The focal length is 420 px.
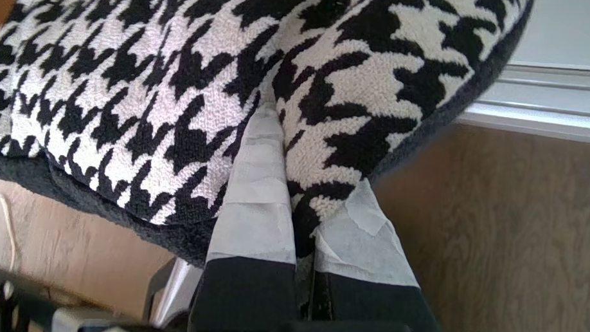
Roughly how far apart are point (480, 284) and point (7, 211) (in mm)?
1597

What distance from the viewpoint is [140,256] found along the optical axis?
3.786 ft

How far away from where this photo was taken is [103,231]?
1.229 metres

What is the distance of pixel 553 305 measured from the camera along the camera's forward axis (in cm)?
74.3

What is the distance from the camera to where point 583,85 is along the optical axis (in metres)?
0.682

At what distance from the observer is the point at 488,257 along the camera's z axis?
2.584 ft

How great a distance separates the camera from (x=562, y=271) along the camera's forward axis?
741 millimetres

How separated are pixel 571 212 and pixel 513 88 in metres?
0.227

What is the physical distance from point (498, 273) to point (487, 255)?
0.034 metres

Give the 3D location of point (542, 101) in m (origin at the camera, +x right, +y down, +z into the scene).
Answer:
(0.398, -0.105, 0.708)

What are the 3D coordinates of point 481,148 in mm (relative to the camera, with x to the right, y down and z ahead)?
(340, -34, 802)

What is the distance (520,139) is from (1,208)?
1722mm

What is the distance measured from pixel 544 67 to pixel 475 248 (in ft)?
1.089

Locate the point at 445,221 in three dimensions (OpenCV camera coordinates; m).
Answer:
(0.280, 0.102, 0.822)

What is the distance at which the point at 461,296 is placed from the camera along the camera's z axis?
31.57 inches

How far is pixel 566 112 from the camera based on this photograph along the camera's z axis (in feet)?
2.280

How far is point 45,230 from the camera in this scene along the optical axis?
1364mm

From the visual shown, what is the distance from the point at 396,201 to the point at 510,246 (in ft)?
0.678
